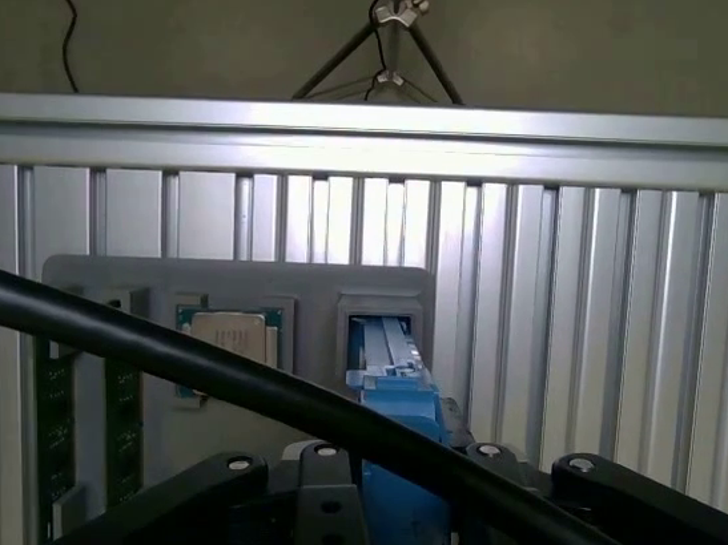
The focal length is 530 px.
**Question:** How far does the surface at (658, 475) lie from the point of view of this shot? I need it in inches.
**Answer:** It's roughly 11.1 inches from the lens.

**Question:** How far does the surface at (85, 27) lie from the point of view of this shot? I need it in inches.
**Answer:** It's roughly 43.5 inches from the lens.

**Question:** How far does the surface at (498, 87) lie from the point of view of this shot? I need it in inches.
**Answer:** It's roughly 44.5 inches from the lens.

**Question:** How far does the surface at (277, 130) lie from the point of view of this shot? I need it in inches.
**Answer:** It's roughly 10.8 inches from the lens.

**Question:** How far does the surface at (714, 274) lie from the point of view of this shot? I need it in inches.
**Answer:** It's roughly 10.9 inches from the lens.

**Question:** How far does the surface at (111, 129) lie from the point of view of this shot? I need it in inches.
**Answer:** It's roughly 10.8 inches from the lens.

